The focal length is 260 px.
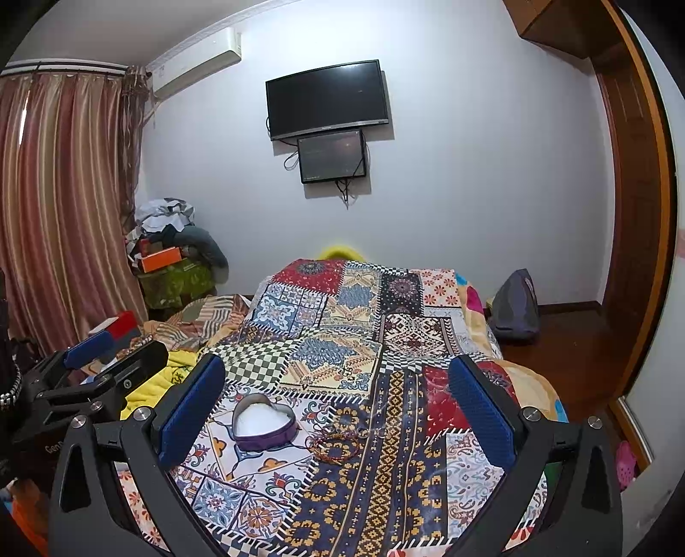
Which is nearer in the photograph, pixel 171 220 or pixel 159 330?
pixel 159 330

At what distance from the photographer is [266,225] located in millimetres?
1730

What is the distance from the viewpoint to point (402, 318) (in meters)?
0.774

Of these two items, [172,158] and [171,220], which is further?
[172,158]

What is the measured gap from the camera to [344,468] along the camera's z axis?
288mm

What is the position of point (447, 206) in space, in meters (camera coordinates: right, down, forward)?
(0.678, -0.460, 1.433)

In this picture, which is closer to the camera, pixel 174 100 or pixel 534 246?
pixel 534 246

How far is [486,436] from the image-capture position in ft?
0.240

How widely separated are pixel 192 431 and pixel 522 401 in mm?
431

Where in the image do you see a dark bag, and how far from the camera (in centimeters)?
(513, 309), 128.2 centimeters

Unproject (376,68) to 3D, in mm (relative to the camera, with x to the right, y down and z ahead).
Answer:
(245, -1257, 1159)

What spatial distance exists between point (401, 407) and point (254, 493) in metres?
0.257

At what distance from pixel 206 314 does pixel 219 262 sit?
2.413ft

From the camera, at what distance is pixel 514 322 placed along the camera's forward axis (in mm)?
1241

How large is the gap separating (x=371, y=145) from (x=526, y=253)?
1.215m

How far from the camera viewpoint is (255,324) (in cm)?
75.4

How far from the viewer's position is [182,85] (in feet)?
4.715

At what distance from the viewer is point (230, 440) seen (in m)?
0.332
